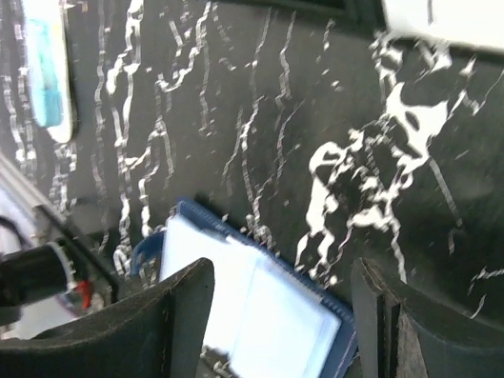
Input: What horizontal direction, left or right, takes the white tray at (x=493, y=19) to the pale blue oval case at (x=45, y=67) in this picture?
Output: Left
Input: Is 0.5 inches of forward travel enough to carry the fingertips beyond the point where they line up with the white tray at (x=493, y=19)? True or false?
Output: False
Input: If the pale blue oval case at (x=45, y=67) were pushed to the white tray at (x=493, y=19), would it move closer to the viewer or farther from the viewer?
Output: Closer
